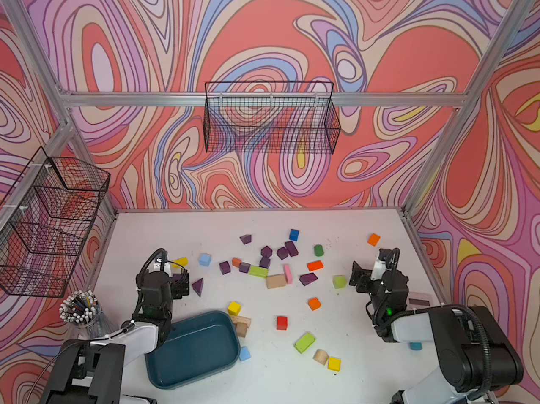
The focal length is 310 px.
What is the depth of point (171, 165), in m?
1.108
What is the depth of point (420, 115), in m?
0.974
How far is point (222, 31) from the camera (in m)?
0.802
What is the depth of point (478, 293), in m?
0.888
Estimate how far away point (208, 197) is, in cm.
122.2
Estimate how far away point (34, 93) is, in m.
0.820
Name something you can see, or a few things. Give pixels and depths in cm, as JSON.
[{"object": "lime green long brick", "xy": [262, 272], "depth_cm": 104.4}, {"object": "natural wood block", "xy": [273, 281], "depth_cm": 101.6}, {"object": "purple flat brick", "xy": [305, 279], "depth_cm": 101.8}, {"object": "purple cube brick", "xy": [292, 249], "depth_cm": 109.6}, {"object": "round wood brick", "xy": [321, 355], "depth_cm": 86.1}, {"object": "yellow cube brick", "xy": [334, 364], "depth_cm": 85.0}]
